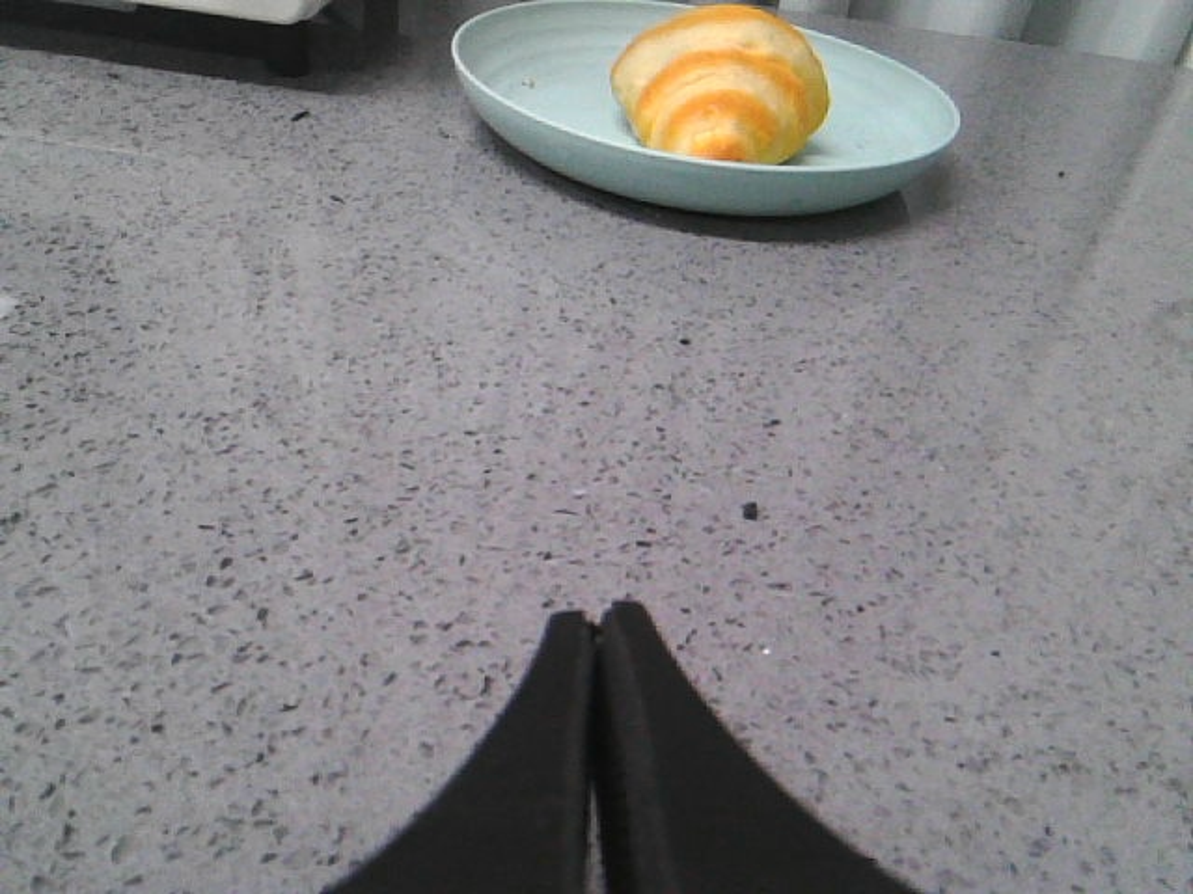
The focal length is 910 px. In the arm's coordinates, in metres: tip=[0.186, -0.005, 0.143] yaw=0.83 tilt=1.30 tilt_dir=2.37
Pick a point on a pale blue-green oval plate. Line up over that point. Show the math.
Pale blue-green oval plate: at (539, 77)
Spot straight below the gripper: (590, 832)
Offset right in the image ≈ -0.019 m
Offset up in the image ≈ 0.343 m
Image right, in the arm's axes = (cos(yaw), sin(yaw)) = (cos(0.83), sin(0.83)) = (0.675, 0.738)
Image up, in the arm's axes = (-sin(yaw), cos(yaw)) = (-0.738, 0.675)
Move = offset right · image right + offset up · image up = -0.019 · (0.675, 0.738) + 0.343 · (-0.738, 0.675) = (-0.266, 0.218) m
Target = tip + move = (0.186, -0.005) + (-0.266, 0.218) = (-0.080, 0.213) m
Distance to move = √((-0.266)² + 0.218²) = 0.344 m
Already lined up (within 0.02 m)? 0.344 ≥ 0.02, so no
